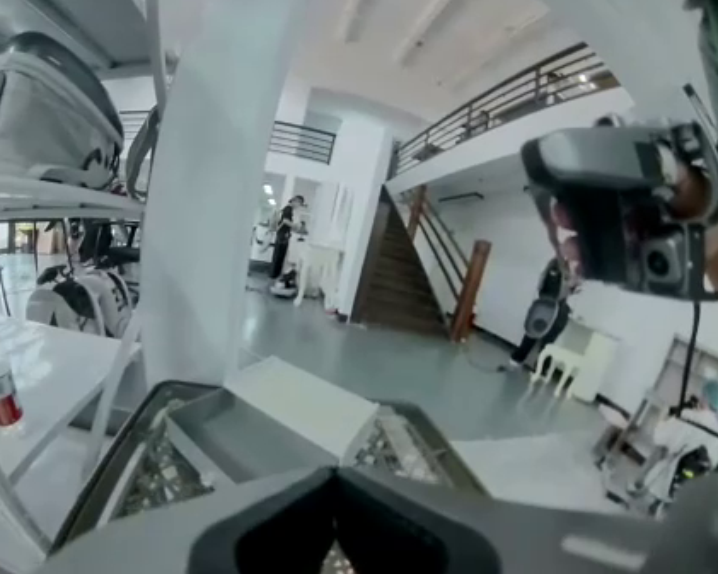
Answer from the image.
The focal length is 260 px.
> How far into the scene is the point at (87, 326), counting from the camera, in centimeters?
Approximately 70.7 centimeters.
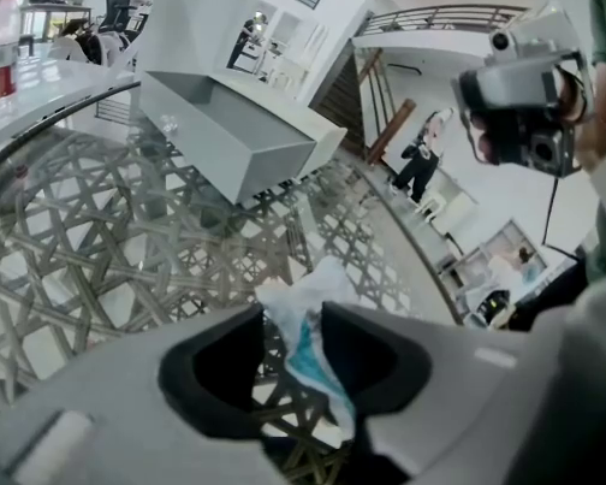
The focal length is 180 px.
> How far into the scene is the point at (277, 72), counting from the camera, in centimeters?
Approximately 196.4 centimeters.
